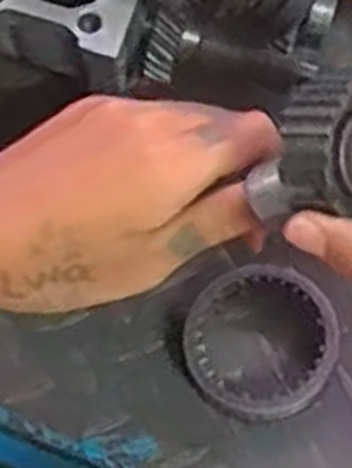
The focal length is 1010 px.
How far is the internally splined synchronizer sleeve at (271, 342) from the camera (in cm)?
47.5
